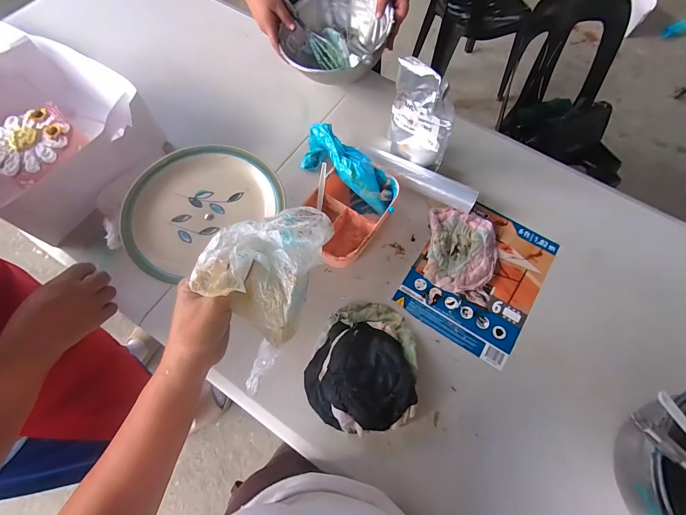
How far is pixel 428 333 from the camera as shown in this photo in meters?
0.593

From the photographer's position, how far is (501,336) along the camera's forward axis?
595 millimetres

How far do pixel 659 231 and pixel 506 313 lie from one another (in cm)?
31.8

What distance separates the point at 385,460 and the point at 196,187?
1.808 feet

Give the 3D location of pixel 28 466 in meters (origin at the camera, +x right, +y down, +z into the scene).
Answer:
(-0.561, 0.373, 0.598)

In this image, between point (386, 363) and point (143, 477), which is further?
point (386, 363)

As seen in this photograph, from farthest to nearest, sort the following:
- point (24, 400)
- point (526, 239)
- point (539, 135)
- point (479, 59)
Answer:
point (479, 59)
point (539, 135)
point (526, 239)
point (24, 400)

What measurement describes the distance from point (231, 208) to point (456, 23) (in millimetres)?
1580

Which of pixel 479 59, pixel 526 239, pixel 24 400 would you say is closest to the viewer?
pixel 24 400

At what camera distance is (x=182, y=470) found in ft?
3.934

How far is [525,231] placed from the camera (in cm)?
68.1

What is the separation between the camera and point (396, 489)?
507 millimetres

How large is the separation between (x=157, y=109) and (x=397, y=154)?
3.129 ft

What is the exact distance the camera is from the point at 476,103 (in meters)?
1.924

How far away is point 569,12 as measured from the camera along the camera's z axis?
3.237ft

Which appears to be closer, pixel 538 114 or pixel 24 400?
pixel 24 400

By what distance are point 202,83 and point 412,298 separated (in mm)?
1110

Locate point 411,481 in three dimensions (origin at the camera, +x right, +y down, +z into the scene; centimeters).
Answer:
(10.4, 34.1, 51.2)

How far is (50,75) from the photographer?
77.3cm

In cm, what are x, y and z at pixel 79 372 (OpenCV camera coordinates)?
(-43.7, 19.1, 55.7)

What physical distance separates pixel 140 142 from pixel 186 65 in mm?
667

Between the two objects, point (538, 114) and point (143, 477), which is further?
point (538, 114)

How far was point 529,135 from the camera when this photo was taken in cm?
119.0
